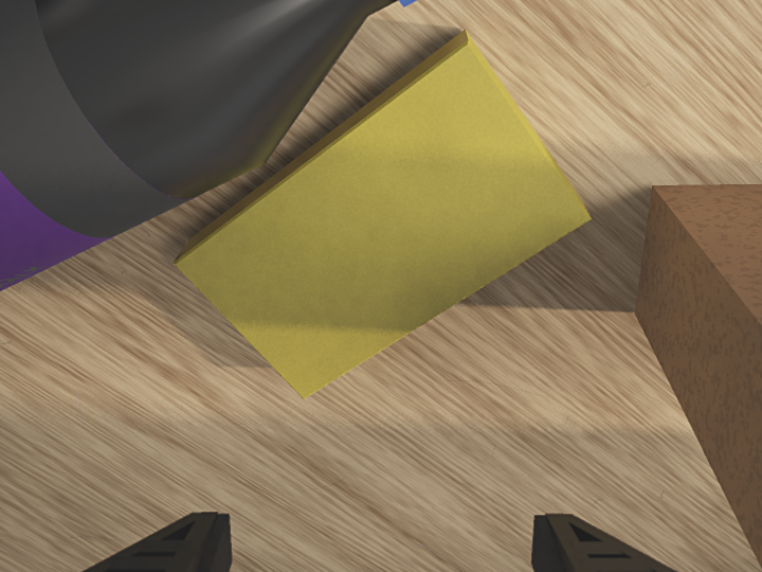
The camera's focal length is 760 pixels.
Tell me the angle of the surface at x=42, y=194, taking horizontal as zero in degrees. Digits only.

20

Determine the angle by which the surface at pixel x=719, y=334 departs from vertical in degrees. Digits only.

0

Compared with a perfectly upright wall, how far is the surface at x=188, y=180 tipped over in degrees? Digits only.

40

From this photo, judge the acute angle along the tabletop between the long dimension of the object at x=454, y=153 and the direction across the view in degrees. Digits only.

38

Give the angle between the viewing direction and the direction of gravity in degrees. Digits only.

27

